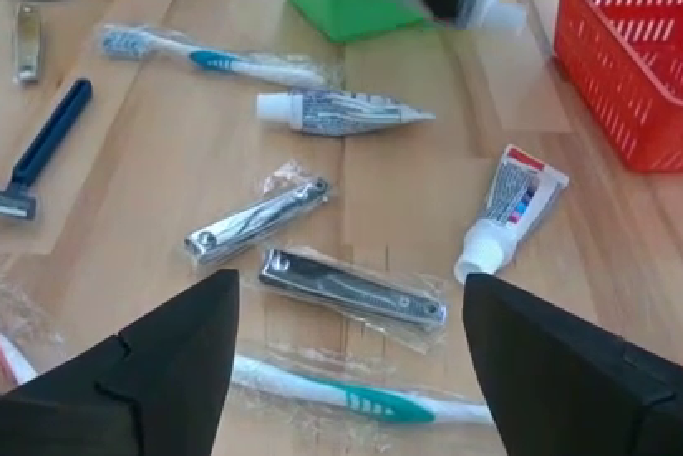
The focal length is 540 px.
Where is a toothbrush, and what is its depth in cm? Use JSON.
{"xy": [126, 40], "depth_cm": 36.4}
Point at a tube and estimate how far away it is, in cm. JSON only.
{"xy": [337, 113], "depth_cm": 30.2}
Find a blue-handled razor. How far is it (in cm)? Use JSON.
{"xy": [9, 201], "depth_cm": 25.7}
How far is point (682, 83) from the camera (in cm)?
34.8
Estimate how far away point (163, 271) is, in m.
0.247
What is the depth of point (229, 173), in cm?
29.1
